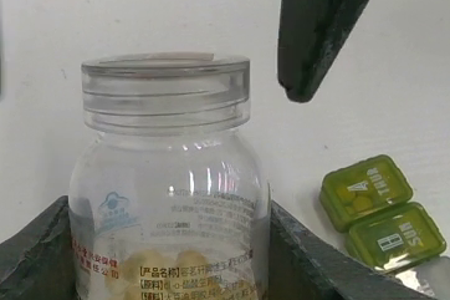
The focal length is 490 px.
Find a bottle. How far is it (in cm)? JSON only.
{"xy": [169, 203], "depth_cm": 10.4}
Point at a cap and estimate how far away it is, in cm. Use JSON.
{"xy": [158, 92], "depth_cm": 9.9}
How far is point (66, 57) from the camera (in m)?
0.339
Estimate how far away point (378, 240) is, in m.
0.237
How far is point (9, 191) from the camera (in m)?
0.291
